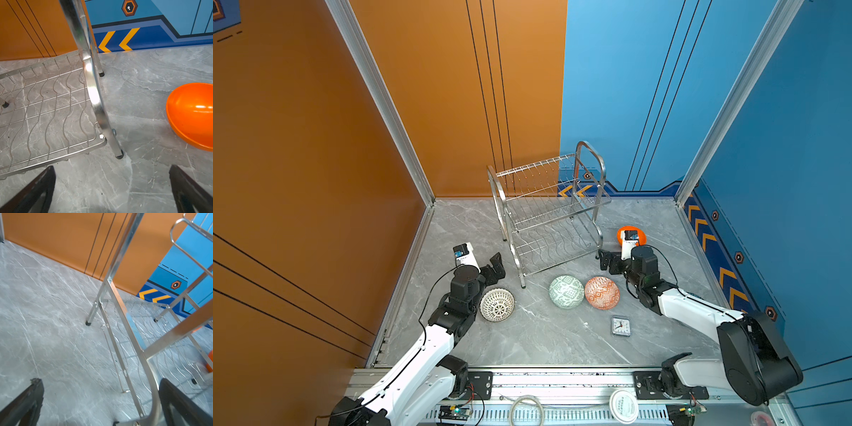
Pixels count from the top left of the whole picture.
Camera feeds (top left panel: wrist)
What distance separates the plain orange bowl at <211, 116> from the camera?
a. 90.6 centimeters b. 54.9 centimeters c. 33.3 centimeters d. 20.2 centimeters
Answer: d.
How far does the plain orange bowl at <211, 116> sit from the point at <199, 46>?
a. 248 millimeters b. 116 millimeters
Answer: a.
